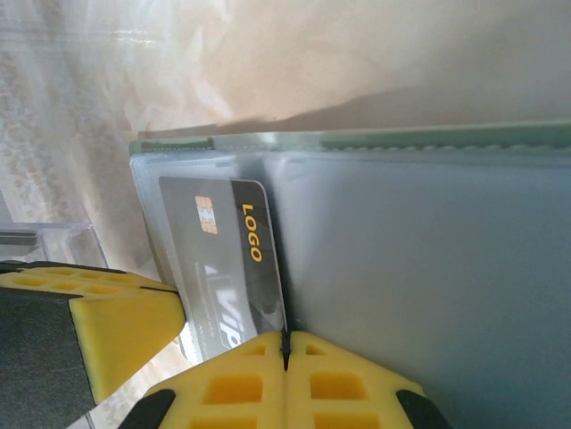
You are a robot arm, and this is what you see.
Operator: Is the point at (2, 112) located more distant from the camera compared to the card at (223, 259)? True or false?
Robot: True
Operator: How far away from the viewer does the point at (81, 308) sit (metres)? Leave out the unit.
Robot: 0.109
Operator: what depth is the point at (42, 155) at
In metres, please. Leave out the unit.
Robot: 0.277
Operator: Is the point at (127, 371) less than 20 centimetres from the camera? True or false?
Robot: True
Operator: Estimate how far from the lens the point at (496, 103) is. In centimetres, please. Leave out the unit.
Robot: 5.3
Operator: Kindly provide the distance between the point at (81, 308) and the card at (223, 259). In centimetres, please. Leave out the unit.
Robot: 4.9
